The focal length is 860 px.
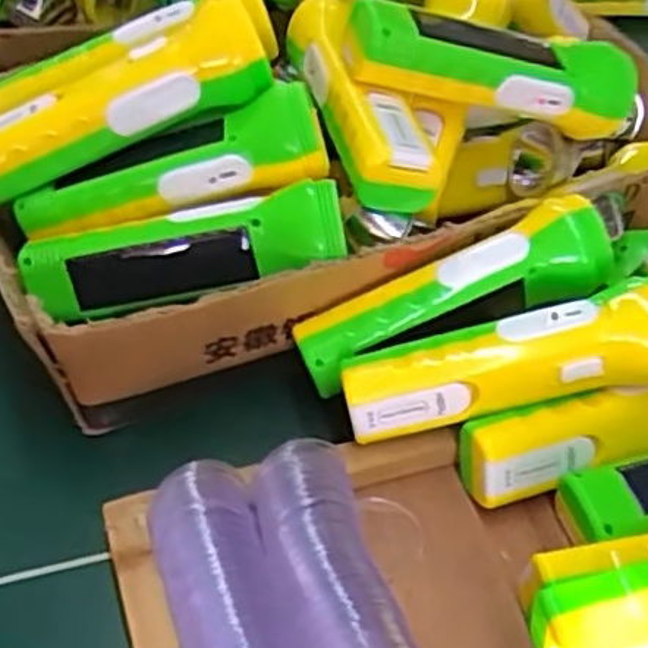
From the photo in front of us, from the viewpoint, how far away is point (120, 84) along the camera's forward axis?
17.59 inches

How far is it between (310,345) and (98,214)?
0.129 meters

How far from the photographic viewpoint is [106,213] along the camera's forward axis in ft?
1.487

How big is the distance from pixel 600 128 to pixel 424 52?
0.404 feet

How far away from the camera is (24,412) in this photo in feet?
1.600

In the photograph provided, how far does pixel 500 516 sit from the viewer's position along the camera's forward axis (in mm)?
424

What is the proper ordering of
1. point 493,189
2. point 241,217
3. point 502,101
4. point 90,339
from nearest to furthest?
point 90,339 → point 241,217 → point 502,101 → point 493,189

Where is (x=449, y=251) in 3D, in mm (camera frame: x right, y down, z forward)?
(64, -36, 446)

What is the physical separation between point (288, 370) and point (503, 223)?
0.136 m

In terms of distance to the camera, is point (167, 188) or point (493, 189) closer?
point (167, 188)

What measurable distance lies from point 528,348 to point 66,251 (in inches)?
9.06

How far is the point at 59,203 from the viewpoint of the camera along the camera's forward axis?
45.4 centimetres

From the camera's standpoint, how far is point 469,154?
534mm

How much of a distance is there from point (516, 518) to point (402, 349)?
0.103m

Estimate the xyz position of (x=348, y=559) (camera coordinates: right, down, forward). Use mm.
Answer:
(10, 101, 360)

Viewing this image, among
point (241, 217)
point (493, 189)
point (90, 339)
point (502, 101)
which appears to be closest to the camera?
point (90, 339)

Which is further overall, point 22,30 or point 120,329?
point 22,30

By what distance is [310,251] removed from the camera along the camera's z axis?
17.12 inches

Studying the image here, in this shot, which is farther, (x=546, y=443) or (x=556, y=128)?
(x=556, y=128)

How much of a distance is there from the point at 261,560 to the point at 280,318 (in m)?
0.127

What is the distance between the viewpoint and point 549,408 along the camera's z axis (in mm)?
419

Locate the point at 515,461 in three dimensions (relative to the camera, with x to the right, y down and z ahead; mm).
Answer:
(91, 65, 405)

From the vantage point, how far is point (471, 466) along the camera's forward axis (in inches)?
16.28
